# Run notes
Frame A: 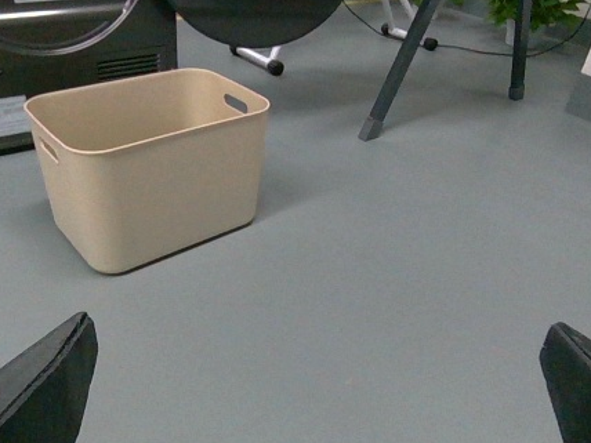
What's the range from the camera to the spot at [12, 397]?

about 7.2 centimeters

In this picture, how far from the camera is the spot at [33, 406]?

about 7.5 centimeters

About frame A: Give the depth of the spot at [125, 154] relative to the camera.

about 83.3 centimeters

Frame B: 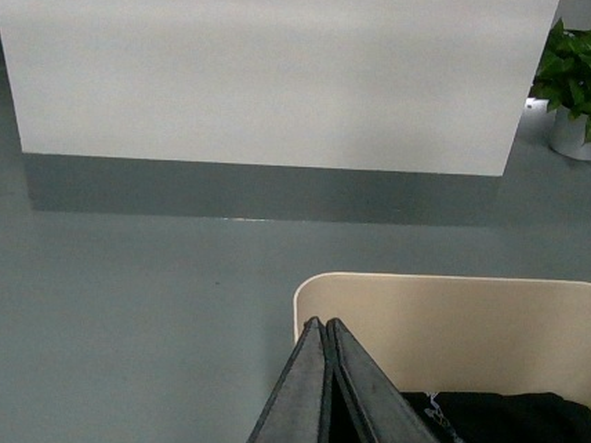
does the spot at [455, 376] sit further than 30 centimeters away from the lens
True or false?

true

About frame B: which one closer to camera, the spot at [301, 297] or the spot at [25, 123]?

the spot at [301, 297]

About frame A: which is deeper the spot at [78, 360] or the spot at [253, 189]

the spot at [253, 189]

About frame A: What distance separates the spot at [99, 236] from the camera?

about 88.8 centimeters

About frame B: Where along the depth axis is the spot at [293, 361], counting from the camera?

about 8.4 centimeters

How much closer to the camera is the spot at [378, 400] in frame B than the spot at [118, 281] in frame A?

84.9 centimeters

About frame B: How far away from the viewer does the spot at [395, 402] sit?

about 7.7 centimeters

